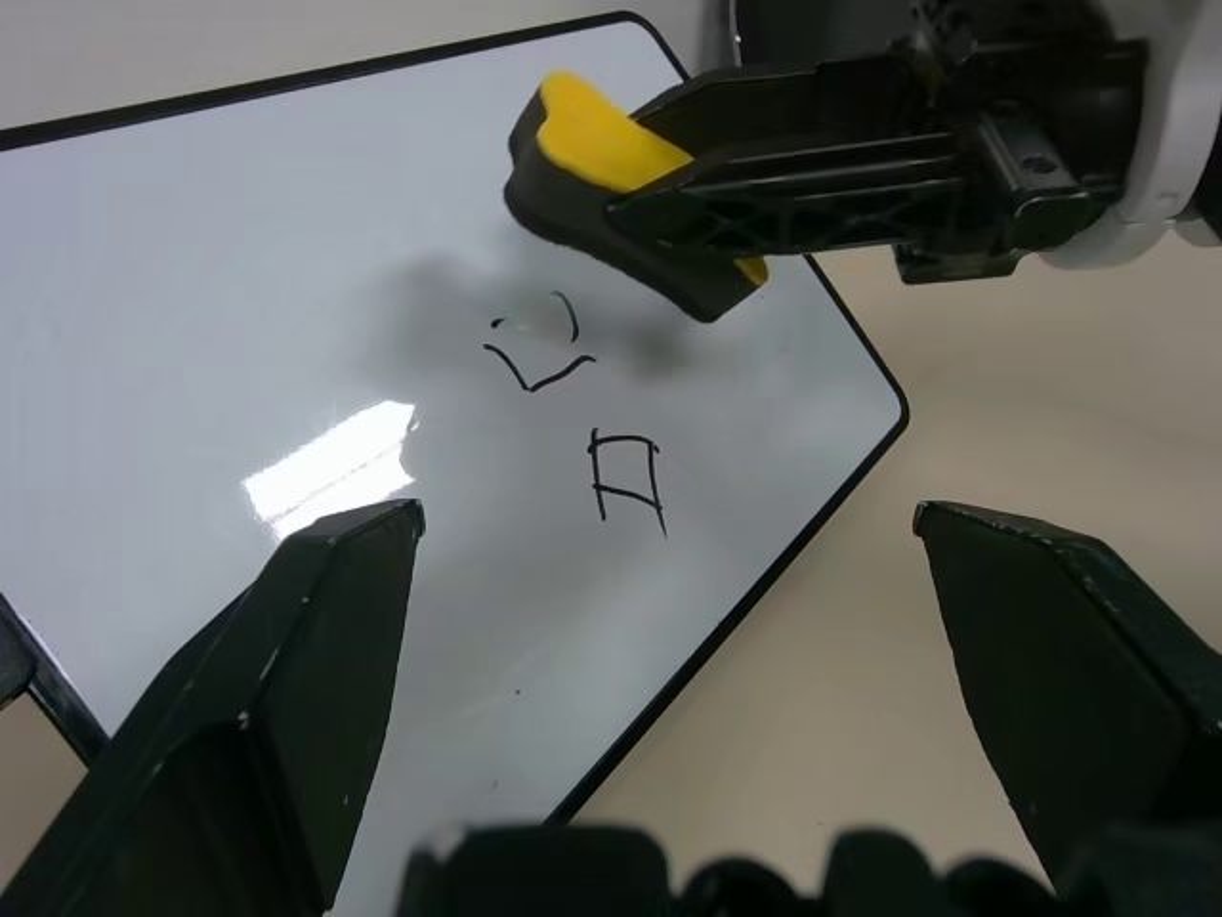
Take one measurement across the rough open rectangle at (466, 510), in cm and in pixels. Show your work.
Real size ~ 20.5 cm
Edge pixels: (183, 101), (629, 747)
Size in pixels = sqrt((629 - 183)**2 + (747 - 101)**2) = 785 px
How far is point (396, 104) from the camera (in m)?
0.230
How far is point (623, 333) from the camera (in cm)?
24.6
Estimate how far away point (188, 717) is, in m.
0.059
